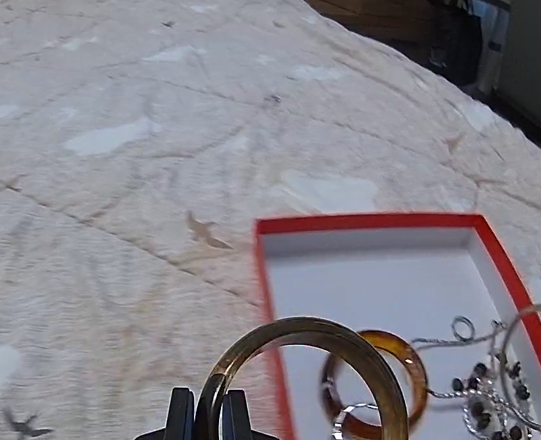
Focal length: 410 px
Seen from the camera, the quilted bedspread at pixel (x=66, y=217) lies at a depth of 35cm.
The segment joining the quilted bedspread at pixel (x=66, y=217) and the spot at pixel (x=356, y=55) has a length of 59cm.
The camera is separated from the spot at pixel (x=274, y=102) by 55cm.
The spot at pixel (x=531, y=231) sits 38cm from the camera.
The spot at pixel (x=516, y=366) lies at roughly 26cm from the camera.
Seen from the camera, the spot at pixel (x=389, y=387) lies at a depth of 13cm.
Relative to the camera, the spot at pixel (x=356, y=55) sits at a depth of 71cm.
